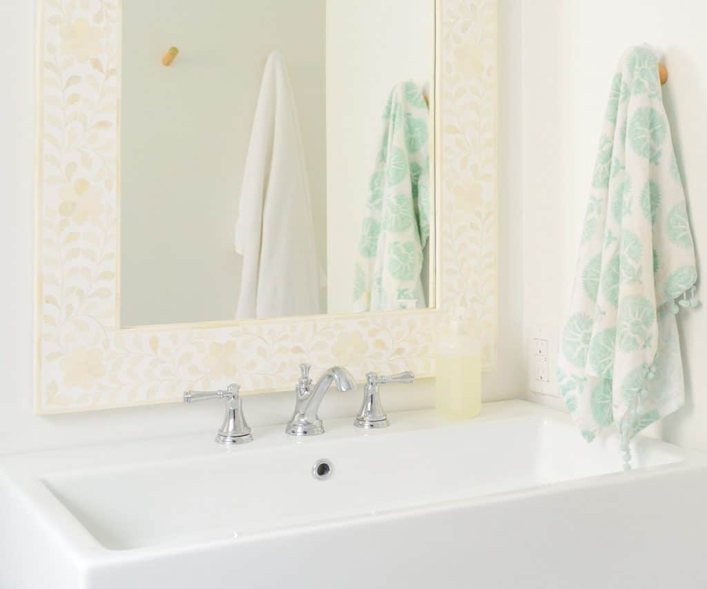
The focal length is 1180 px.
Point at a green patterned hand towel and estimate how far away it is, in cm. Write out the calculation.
Location: (630, 269)
Edges: (625, 465), (645, 46)
Size in pixels = sqrt((645 - 625)^2 + (465 - 46)^2) = 419 px
True size ≈ 59.9 cm
Distance from the camera = focal length * true size / size in pixels = 1180 * 59.9 / 419 = 168.7 cm
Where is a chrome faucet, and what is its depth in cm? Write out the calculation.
Location: (315, 399)
Edges: (291, 435), (337, 366)
Size in pixels = sqrt((337 - 291)^2 + (435 - 366)^2) = 83 px
True size ≈ 12.2 cm
Distance from the camera = focal length * true size / size in pixels = 1180 * 12.2 / 83 = 173.4 cm
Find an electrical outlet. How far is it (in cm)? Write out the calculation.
Location: (540, 362)
Edges: (539, 326), (541, 394)
Size in pixels = sqrt((541 - 539)^2 + (394 - 326)^2) = 68 px
True size ≈ 11.5 cm
Distance from the camera = focal length * true size / size in pixels = 1180 * 11.5 / 68 = 199.6 cm
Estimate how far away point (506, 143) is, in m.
1.993
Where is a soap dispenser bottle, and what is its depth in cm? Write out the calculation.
Location: (459, 369)
Edges: (456, 418), (462, 308)
Size in pixels = sqrt((462 - 456)^2 + (418 - 308)^2) = 110 px
True size ≈ 17.3 cm
Distance from the camera = focal length * true size / size in pixels = 1180 * 17.3 / 110 = 185.6 cm
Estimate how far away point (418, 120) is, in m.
1.909
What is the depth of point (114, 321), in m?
1.673
